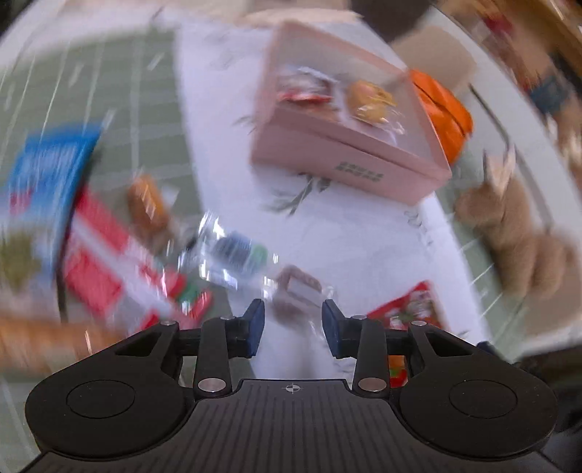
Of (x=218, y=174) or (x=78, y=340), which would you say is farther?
(x=218, y=174)

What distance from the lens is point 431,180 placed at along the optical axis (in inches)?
9.49

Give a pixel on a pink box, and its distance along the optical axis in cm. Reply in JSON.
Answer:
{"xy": [349, 159], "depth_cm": 21.8}

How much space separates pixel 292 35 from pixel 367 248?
0.863 feet

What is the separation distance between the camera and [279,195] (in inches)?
8.67

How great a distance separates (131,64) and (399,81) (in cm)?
34.1

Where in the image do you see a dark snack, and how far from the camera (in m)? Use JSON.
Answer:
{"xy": [297, 293], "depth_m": 0.156}

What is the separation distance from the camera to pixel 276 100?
0.170 metres

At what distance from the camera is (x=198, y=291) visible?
0.544 feet

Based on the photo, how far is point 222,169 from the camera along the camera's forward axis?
209 millimetres

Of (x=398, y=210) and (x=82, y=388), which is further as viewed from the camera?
(x=398, y=210)

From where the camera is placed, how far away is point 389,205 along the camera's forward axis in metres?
0.270

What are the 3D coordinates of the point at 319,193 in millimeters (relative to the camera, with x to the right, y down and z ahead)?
(25, -42, 238)

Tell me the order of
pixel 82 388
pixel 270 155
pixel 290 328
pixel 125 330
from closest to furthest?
pixel 82 388 < pixel 125 330 < pixel 290 328 < pixel 270 155

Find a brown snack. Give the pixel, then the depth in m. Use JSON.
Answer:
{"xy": [147, 203], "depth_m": 0.157}

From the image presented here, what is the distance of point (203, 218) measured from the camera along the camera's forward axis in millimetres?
188

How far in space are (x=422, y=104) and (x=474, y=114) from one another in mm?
907

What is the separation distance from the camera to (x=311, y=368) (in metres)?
0.178

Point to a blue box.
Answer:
[47, 170]

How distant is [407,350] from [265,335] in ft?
0.373

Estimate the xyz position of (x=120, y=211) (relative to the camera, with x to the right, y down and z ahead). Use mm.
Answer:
(-121, -21, 164)
